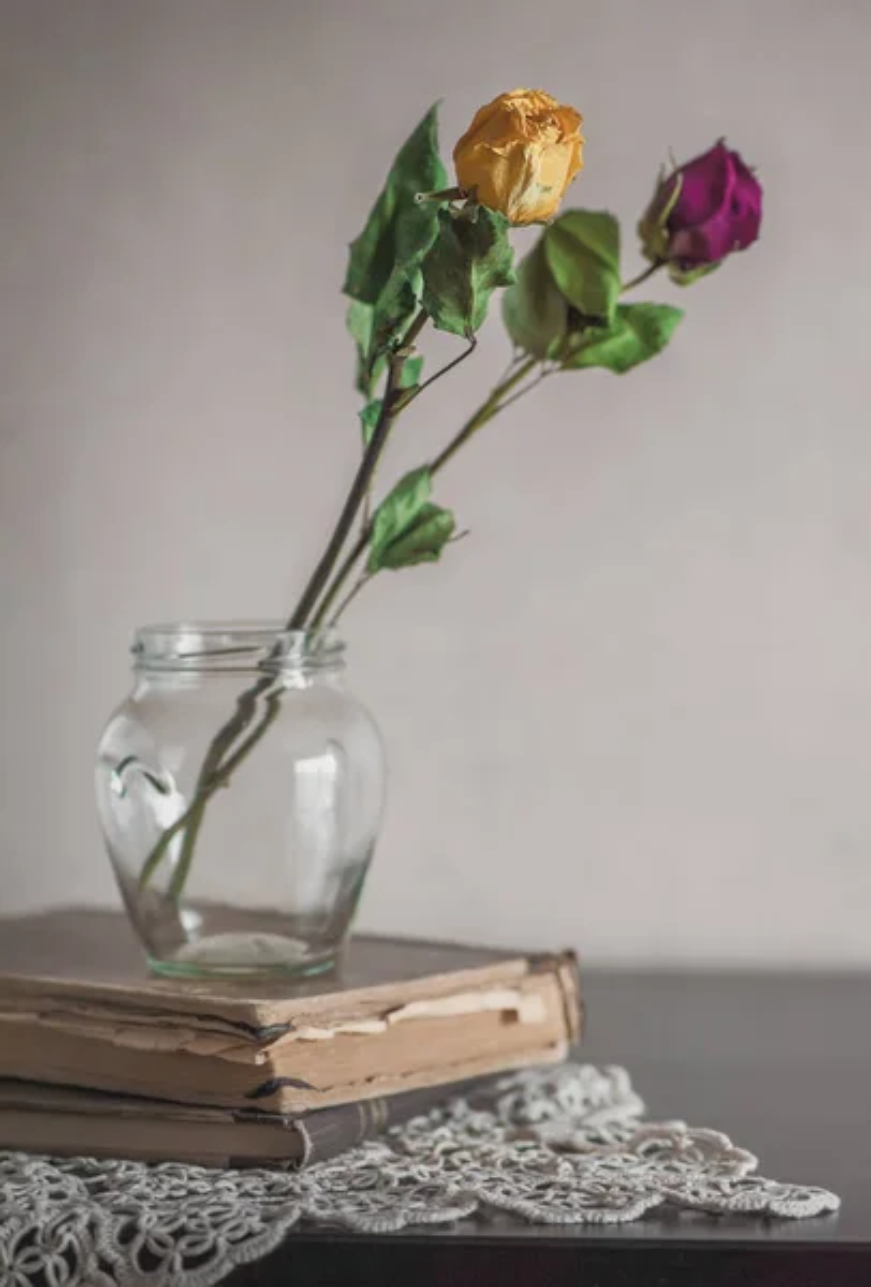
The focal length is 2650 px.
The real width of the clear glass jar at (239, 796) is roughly 9 cm.
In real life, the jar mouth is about 7 cm long.
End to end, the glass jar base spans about 6 cm.
